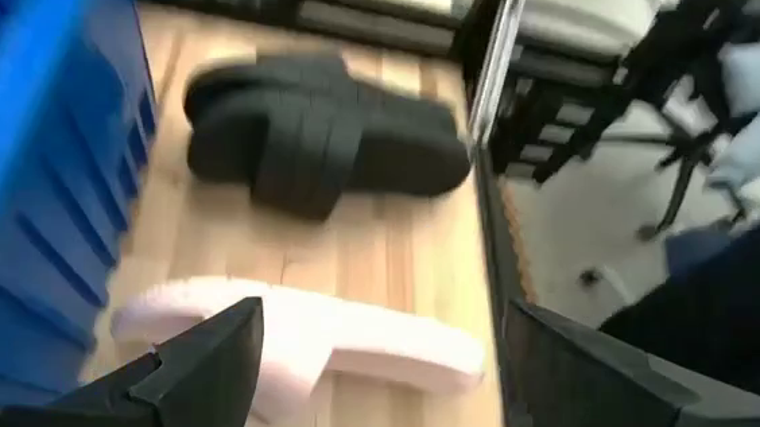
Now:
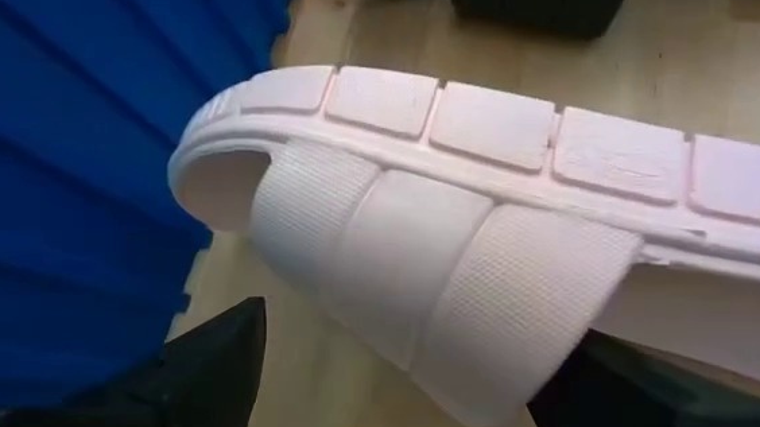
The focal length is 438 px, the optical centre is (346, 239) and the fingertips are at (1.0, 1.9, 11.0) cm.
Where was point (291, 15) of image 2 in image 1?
[140, 186]
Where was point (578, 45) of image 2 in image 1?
[317, 223]
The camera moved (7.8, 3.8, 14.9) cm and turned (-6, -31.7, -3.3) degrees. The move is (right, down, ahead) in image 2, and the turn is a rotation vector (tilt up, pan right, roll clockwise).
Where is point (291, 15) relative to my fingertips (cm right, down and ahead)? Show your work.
Match in image 1: (140, 186)
Lens distortion: small
With the camera's turn undone = (140, 186) rotated by (6, 31.7, 3.3) degrees = (399, 140)
Disparity in y = 140 - 15 = 125 px
Pixels from centre = 140 - 239 = -99 px
Depth = (focal length * move down - pixels from centre * move ahead) / disparity = (438 * 3.8 - (-99) * 14.9) / 125 = (1664.4 - (-1475.1)) / 125 = 3139.5 / 125 = 25.1 cm
Right of the camera ~ -3.1 cm
Down from the camera ~ -13.0 cm
From the fingertips = (right, down, depth) - fingertips = (-3.1, -13.0, 25.1) - (1.0, 1.9, 11.0) = (-4.1, -14.9, 14.1) cm
If I closed now, would that point be between the fingertips? no
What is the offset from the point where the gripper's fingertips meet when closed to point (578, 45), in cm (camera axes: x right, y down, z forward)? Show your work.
Match in image 1: (317, 223)
Lens distortion: small
With the camera's turn undone = (317, 223) rotated by (6, 31.7, 3.3) degrees = (582, 176)
Disparity in y = 176 - 45 = 131 px
Pixels from centre = 176 - 239 = -63 px
Depth = (focal length * move down - pixels from centre * move ahead) / disparity = (438 * 3.8 - (-63) * 14.9) / 131 = (1664.4 - (-938.7)) / 131 = 2603.1 / 131 = 19.9 cm
Right of the camera ~ 10.8 cm
Down from the camera ~ -8.9 cm
From the fingertips = (right, down, depth) - fingertips = (10.8, -8.9, 19.9) - (1.0, 1.9, 11.0) = (9.8, -10.8, 8.9) cm
If I closed now, would that point be between the fingertips? no
